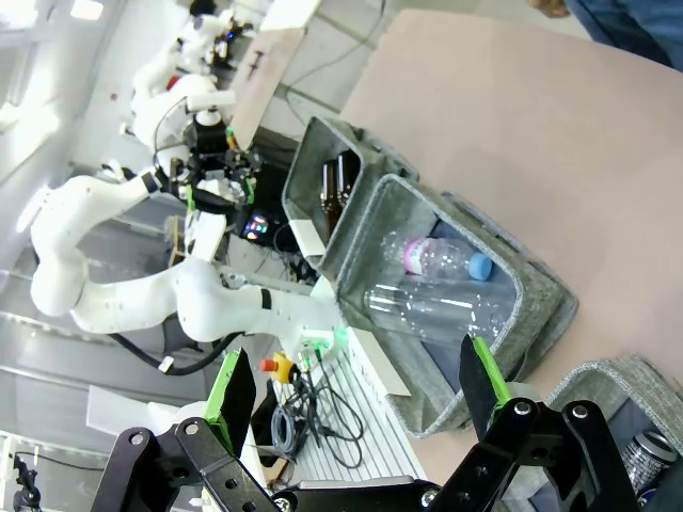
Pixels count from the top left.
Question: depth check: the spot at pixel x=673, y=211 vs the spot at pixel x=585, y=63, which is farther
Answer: spot at pixel x=585, y=63

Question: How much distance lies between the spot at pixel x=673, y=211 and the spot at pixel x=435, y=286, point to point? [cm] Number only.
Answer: 33.4

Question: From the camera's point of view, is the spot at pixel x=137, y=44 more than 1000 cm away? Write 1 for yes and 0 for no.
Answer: 0

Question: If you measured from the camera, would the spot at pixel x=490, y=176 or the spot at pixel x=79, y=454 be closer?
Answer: spot at pixel x=490, y=176

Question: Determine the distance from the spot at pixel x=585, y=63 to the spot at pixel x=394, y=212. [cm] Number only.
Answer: 35.1

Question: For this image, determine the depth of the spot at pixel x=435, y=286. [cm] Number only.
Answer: 53.8

